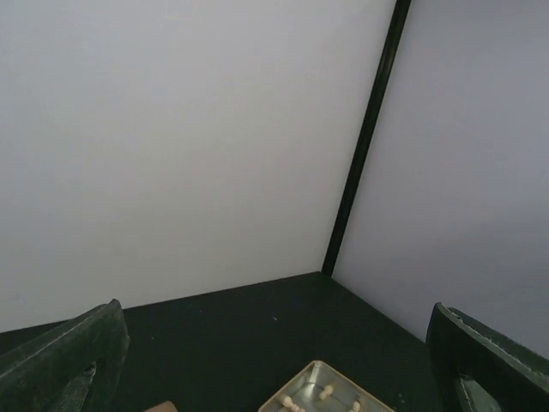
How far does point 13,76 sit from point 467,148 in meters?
0.91

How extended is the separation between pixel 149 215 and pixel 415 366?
674mm

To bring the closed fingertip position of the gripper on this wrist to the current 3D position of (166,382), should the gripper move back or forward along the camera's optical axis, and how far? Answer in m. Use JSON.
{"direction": "forward", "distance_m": 0.472}

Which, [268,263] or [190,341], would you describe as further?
[268,263]

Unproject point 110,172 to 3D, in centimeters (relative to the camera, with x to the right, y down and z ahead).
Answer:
(-31.2, -6.8, 63.3)

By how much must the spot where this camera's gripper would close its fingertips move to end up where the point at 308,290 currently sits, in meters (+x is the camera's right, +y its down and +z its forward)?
(0.094, 0.202, 0.872)

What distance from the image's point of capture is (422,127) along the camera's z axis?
891 millimetres

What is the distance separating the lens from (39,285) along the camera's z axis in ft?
2.07

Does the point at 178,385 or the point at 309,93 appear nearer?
the point at 178,385

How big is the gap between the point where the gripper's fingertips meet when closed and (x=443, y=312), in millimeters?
44

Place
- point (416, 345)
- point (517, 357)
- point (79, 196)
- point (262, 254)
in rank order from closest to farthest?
point (517, 357), point (79, 196), point (416, 345), point (262, 254)

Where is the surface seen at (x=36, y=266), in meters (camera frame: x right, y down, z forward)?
(-0.442, 0.107, 0.615)

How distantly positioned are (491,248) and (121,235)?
2.694 feet

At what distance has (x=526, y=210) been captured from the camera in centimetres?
71.3

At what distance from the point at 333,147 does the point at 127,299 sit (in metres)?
0.67

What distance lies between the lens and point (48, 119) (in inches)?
21.44

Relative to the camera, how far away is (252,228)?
900mm

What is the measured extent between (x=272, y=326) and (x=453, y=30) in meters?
0.84

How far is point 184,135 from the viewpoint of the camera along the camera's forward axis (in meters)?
0.69

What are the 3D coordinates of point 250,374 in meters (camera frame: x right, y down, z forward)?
(-0.047, 0.310, 0.625)

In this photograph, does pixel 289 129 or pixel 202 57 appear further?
pixel 289 129

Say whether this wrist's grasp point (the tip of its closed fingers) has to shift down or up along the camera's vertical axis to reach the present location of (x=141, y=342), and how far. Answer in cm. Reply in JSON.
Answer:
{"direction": "down", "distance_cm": 22.3}

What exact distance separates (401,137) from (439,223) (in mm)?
259

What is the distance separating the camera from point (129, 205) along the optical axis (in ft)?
2.22

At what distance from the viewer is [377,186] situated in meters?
1.00

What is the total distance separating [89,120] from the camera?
581 millimetres

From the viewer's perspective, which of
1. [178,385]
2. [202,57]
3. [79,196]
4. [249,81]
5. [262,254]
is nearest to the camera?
[178,385]
